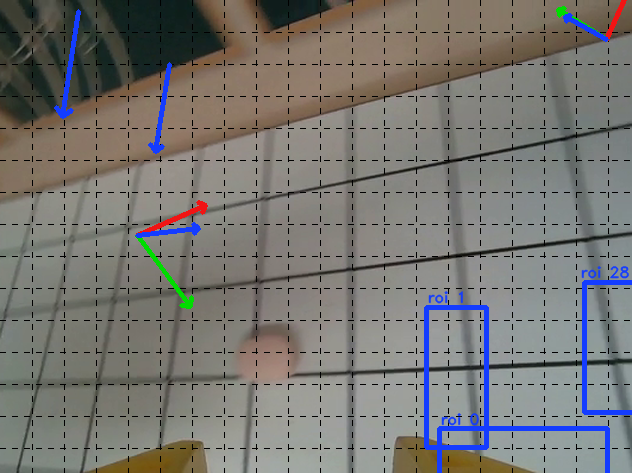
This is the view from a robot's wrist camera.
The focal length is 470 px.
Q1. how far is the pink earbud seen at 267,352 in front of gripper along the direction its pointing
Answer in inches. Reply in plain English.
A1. It's 11.6 in.

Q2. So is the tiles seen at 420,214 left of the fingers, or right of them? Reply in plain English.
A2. That's right.

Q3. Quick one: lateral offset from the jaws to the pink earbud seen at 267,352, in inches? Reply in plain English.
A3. That's 0.9 in left.

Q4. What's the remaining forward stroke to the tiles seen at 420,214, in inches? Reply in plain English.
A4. 14.2 in.

